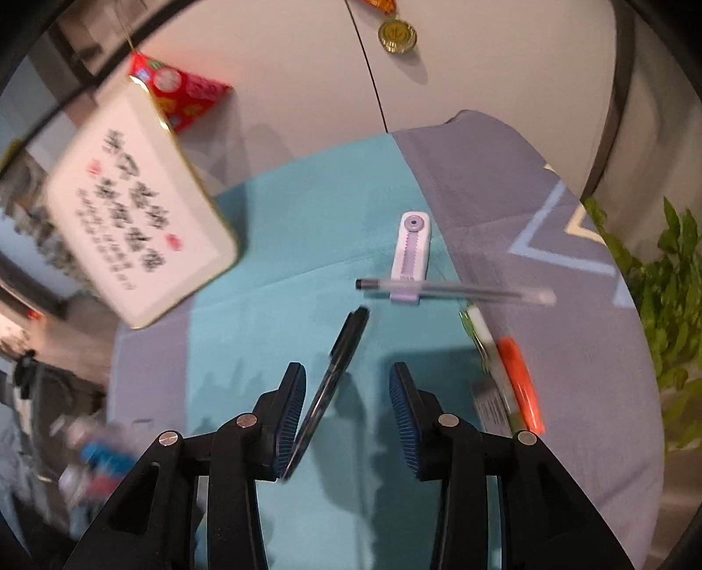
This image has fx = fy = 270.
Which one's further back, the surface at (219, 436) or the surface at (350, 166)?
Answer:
the surface at (350, 166)
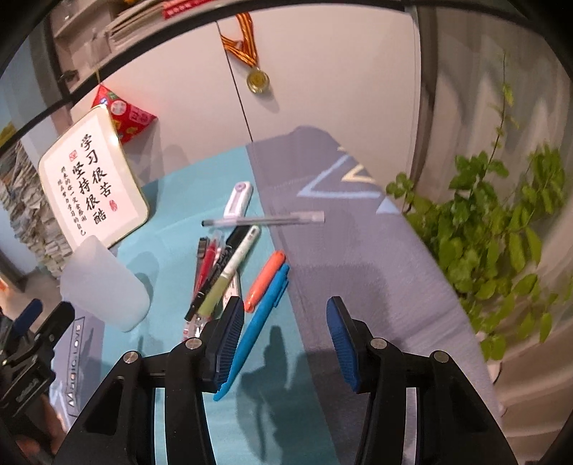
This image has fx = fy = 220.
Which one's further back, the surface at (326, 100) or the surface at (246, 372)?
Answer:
the surface at (326, 100)
